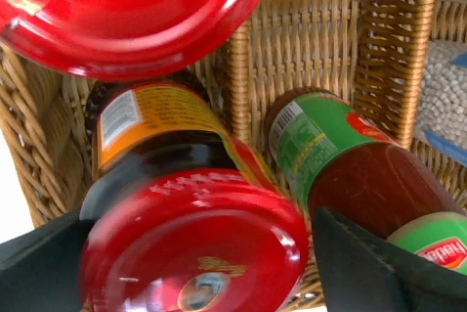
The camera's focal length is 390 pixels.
**Question:** Along the direction of approach, how far does the wicker tray at (360, 51) lie ahead of the tips? Use m. No need to be exact. Number only.
**Answer:** 0.12

**Question:** How far would my fingertips travel in a straight line to get to the red-lidded jar at (196, 251)? Use m. No need to be exact. Number only.
**Answer:** 0.05

**Question:** is the wicker tray at (360, 51) on the gripper's right side
**Answer:** yes

